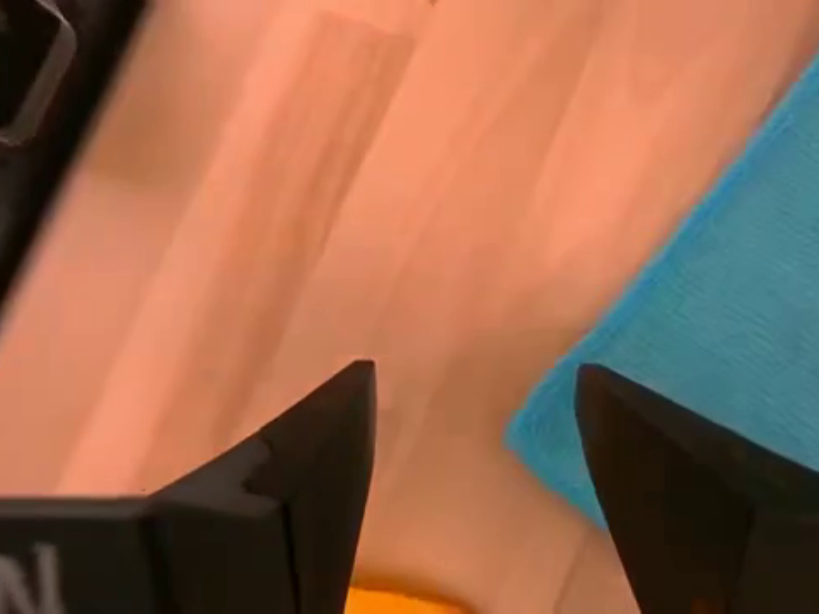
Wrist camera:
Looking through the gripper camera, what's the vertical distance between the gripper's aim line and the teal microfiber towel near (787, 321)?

0.5 cm up

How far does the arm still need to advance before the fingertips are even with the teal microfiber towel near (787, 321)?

3.1 cm

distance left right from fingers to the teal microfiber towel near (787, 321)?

8.2 cm right

